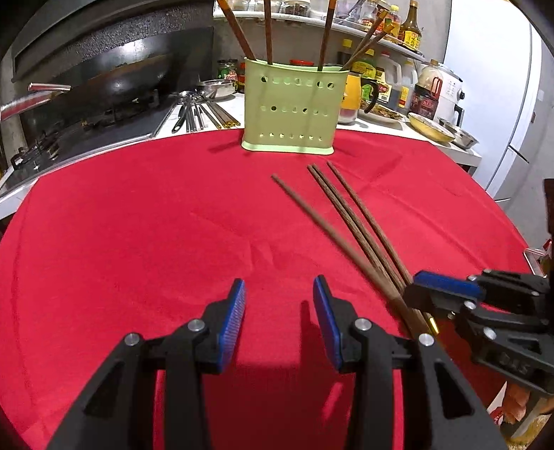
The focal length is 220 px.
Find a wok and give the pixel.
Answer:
[113,78]

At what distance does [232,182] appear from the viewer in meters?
0.243

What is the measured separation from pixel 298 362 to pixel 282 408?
0.106 ft

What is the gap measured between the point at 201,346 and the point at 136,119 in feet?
1.824

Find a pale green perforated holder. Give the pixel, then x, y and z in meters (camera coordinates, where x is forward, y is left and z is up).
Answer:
(291, 110), at (0.262, -0.019, 0.153)

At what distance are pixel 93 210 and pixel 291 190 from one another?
0.241 meters

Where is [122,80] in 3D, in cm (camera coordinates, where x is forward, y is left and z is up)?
(29.5, 32.6, 30.8)

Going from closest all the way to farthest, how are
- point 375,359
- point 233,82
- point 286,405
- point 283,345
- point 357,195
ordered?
point 375,359 → point 286,405 → point 283,345 → point 357,195 → point 233,82

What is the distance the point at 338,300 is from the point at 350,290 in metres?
0.068

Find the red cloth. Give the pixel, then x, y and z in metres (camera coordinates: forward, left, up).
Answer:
(137, 223), at (0.186, 0.139, 0.003)

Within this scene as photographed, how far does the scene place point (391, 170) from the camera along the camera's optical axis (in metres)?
0.305

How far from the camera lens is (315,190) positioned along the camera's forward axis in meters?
0.244

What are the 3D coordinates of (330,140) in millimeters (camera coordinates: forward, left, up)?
(301, -80, 126)

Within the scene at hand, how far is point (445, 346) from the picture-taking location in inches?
4.62

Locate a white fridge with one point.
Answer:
(491, 81)

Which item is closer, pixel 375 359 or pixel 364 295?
pixel 375 359

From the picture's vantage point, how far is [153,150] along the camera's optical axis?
0.295 metres

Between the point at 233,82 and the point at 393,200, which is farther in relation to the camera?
the point at 233,82

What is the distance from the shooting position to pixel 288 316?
13.9cm

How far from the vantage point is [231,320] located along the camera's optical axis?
8.7cm

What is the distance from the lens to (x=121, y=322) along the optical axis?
118 millimetres
